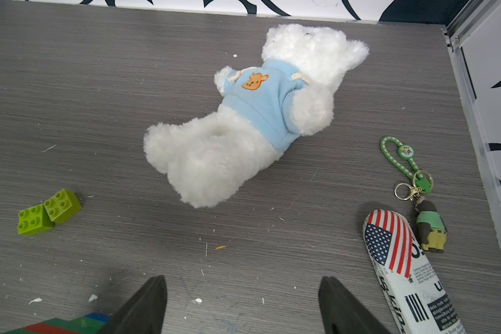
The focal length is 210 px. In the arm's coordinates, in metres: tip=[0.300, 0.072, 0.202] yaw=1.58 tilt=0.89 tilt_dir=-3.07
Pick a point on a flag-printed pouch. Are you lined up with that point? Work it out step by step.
Flag-printed pouch: pixel (431, 328)
Spot straight below the gripper: (258, 274)
Offset right in the image ~ 0.180 m
Offset up in the image ~ -0.045 m
Image right, in the arm's axes = (cos(yaw), sin(yaw)) = (cos(1.58), sin(1.58)) = (-0.009, 1.000)
Image up, in the arm's axes = (-sin(yaw), cos(yaw)) = (-1.000, -0.009)
Move = offset right * image right + offset up * image up = 0.180 * (-0.009, 1.000) + (-0.045) * (-1.000, -0.009) = (0.043, 0.180) m
New position = tip + move = (0.300, 0.072) + (0.043, 0.180) = (0.343, 0.252) m
Length of the move = sqrt(0.043**2 + 0.180**2) = 0.185 m
Lined up (within 0.02 m)? 0.185 >= 0.02, so no
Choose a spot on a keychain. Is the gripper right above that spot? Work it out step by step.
Keychain: pixel (429, 221)
Spot straight below the gripper: (258, 274)
Offset right in the image ~ 0.220 m
Offset up in the image ~ 0.060 m
Image right, in the arm's axes = (cos(yaw), sin(yaw)) = (cos(1.58), sin(1.58)) = (-0.009, 1.000)
Image up, in the arm's axes = (-sin(yaw), cos(yaw)) = (-1.000, -0.009)
Move = offset right * image right + offset up * image up = 0.220 * (-0.009, 1.000) + 0.060 * (-1.000, -0.009) = (-0.062, 0.219) m
New position = tip + move = (0.300, 0.072) + (-0.062, 0.219) = (0.238, 0.291) m
Length of the move = sqrt((-0.062)**2 + 0.219**2) = 0.228 m
Lined up (within 0.02 m)? 0.228 >= 0.02, so no
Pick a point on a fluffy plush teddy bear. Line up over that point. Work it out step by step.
Fluffy plush teddy bear: pixel (210, 153)
Spot straight below the gripper: (258, 274)
Offset right in the image ~ -0.037 m
Offset up in the image ~ 0.092 m
Image right, in the arm's axes = (cos(yaw), sin(yaw)) = (cos(1.58), sin(1.58)) = (-0.009, 1.000)
Image up, in the arm's axes = (-sin(yaw), cos(yaw)) = (-1.000, -0.009)
Move = offset right * image right + offset up * image up = -0.037 * (-0.009, 1.000) + 0.092 * (-1.000, -0.009) = (-0.092, -0.038) m
New position = tip + move = (0.300, 0.072) + (-0.092, -0.038) = (0.208, 0.034) m
Length of the move = sqrt((-0.092)**2 + (-0.038)**2) = 0.100 m
Lined up before the move (within 0.02 m)? 0.100 >= 0.02, so no
